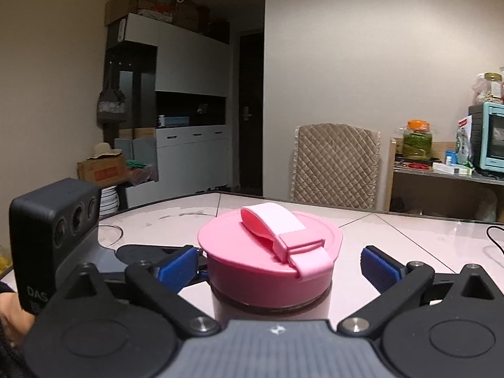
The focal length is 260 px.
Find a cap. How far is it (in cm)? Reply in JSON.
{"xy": [264, 266], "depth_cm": 11.6}
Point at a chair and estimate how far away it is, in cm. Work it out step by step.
Location: (336, 168)
Edge pixels: (293, 161), (379, 168)
Span in the image = √((379 − 293)² + (168 − 161)²) = 86 px
Real span ≈ 41.8 cm
Depth = focal length × real span / span in the image = 260 × 41.8 / 86 = 126.4 cm
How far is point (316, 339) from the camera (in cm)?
4.9
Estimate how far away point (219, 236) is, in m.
0.139
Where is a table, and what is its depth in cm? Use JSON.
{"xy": [436, 248], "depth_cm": 40.6}
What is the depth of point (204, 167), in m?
2.838
